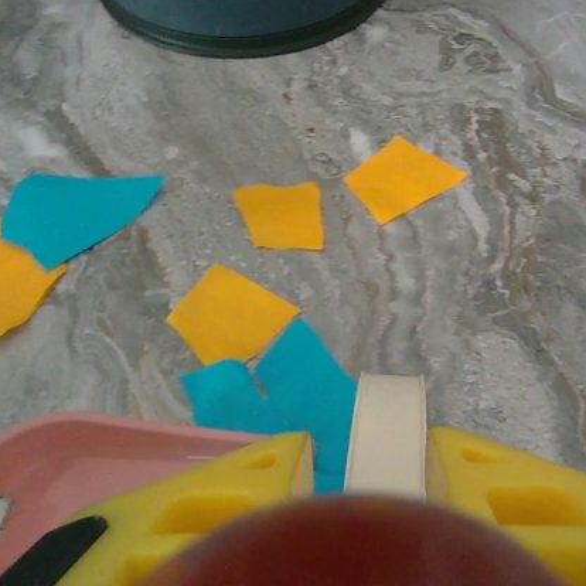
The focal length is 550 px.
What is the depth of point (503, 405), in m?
0.255
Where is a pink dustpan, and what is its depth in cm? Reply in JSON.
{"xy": [94, 466], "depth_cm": 22.6}
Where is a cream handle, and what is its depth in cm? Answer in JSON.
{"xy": [385, 423], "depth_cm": 8.9}
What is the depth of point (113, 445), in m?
0.225
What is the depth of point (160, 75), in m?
0.367
